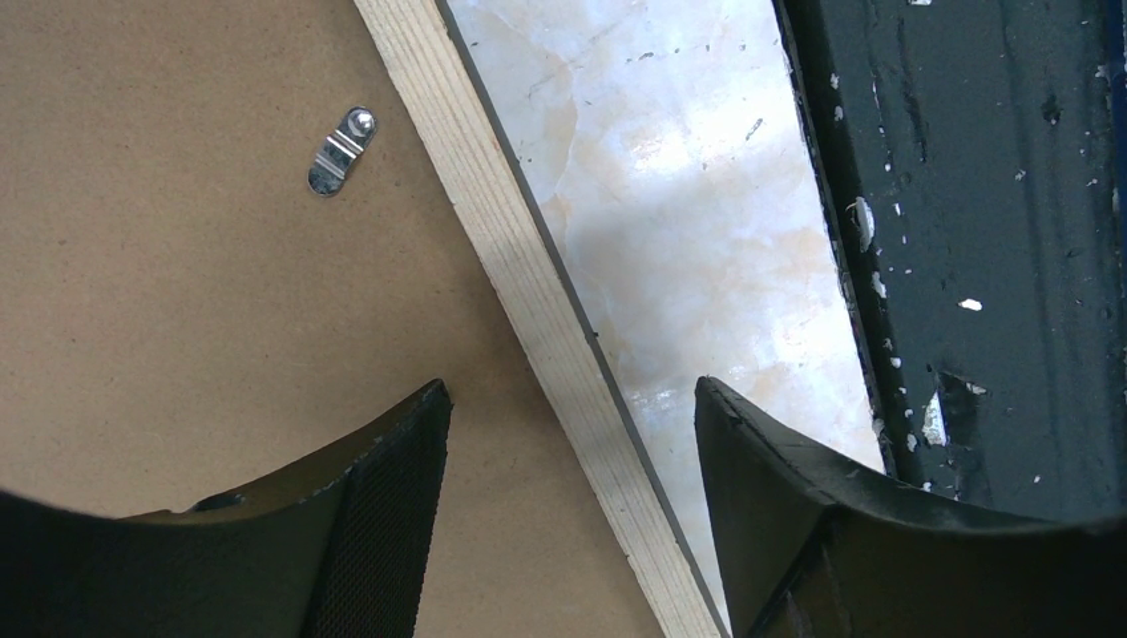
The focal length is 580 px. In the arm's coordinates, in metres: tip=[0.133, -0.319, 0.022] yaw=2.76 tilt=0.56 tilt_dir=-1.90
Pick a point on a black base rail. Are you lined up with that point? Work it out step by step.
Black base rail: pixel (984, 239)
Spot straight below the gripper: (572, 393)
Error right in the image ≈ 0.107 m
Error up in the image ≈ 0.040 m
Image right, in the arm's axes = (cos(yaw), sin(yaw)) = (cos(2.76), sin(2.76)) = (-0.928, 0.372)
Image up, in the arm's axes = (-sin(yaw), cos(yaw)) = (-0.372, -0.928)
Move = error right · image right + error up · image up = 0.107 · (-0.928, 0.372) + 0.040 · (-0.372, -0.928) = (-0.114, 0.003) m
New position = tip + move = (0.133, -0.319) + (-0.114, 0.003) = (0.019, -0.316) m
Distance to move = √((-0.114)² + 0.003²) = 0.114 m
Lined up (within 0.02 m)? 0.114 ≥ 0.02, so no
